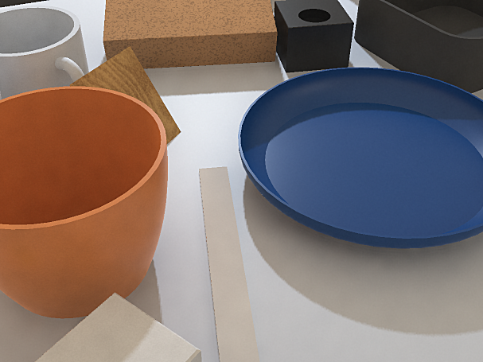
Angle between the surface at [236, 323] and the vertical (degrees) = 90
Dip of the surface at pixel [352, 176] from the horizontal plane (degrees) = 0
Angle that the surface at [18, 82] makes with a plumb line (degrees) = 0
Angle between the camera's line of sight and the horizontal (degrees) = 40
